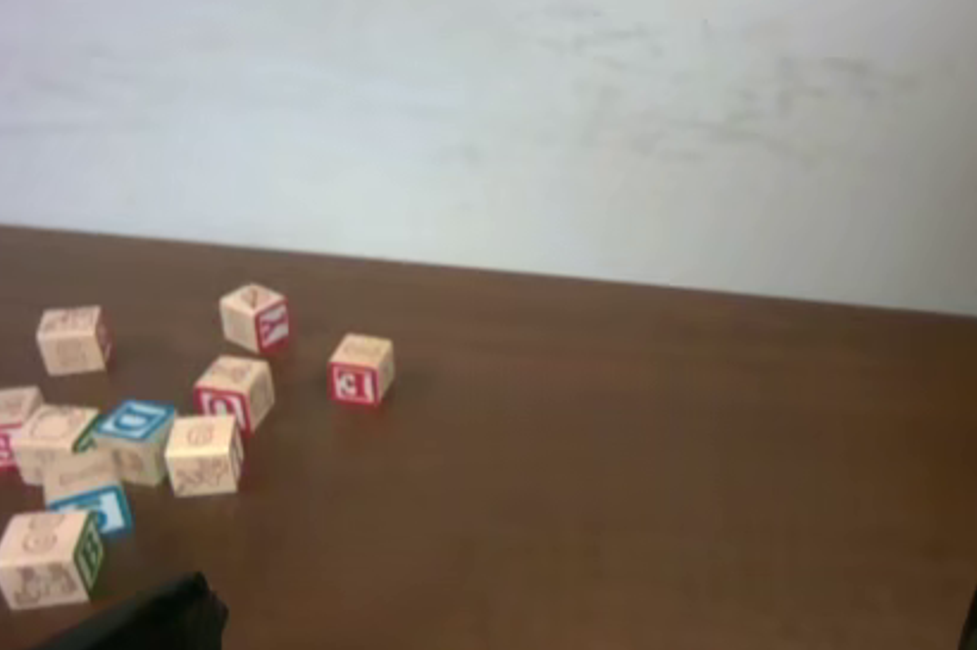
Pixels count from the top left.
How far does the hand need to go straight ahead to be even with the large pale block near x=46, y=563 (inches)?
7.0 inches
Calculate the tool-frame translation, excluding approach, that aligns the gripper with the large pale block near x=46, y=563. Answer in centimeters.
left by 22.8 centimeters, down by 15.2 centimeters
